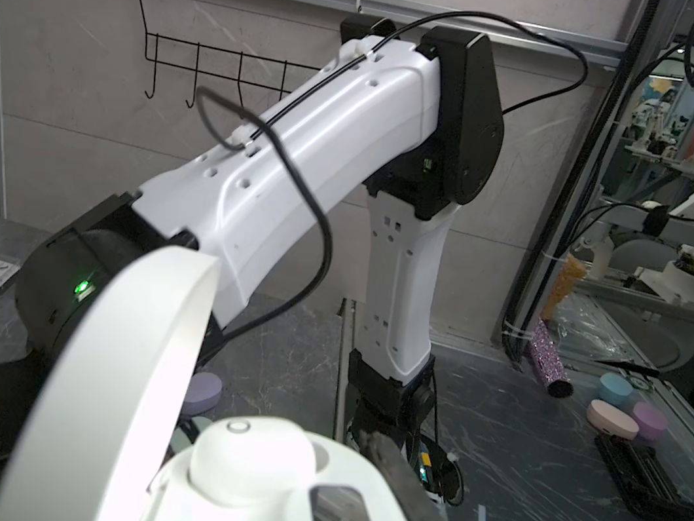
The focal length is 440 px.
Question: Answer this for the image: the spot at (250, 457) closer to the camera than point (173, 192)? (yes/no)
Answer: yes

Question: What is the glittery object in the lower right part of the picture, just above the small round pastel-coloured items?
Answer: It is a glittery pink or purple cylinder with a dark end.

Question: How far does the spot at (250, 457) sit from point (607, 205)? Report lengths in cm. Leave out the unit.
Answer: 78.3

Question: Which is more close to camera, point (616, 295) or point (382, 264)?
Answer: point (382, 264)

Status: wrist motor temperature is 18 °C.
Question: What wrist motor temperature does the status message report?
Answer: The status message reports a wrist motor temperature of 18 °C.

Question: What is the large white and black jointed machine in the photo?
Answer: A robotic arm

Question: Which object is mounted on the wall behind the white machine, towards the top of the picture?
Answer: A black wire rack with hooks is mounted on the wall.

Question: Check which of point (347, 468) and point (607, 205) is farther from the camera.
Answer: point (607, 205)

